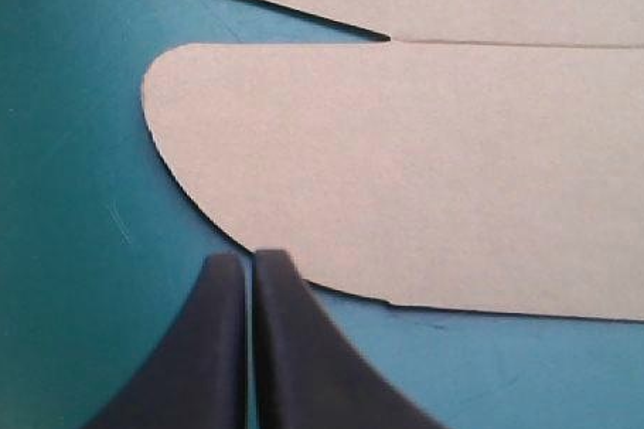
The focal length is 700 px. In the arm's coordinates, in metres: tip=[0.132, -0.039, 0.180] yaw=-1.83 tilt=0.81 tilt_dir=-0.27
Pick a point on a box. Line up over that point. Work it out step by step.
Box: pixel (430, 170)
Spot straight below the gripper: (248, 375)
Error right in the image: about 0.066 m
Error up in the image: about 0.066 m
Image right, in the arm's axes = (cos(yaw), sin(yaw)) = (cos(-1.83), sin(-1.83)) = (-0.256, -0.967)
Image up, in the arm's axes = (-sin(yaw), cos(yaw)) = (0.967, -0.256)
Move = error right * image right + error up * image up = 0.066 * (-0.256, -0.967) + 0.066 * (0.967, -0.256) = (0.047, -0.081) m
Goal = tip + move = (0.132, -0.039) + (0.047, -0.081) = (0.179, -0.120) m
Length of the move = sqrt(0.047^2 + (-0.081)^2) = 0.094 m
Lined up before moving (within 0.02 m)? 0.094 >= 0.02, so no
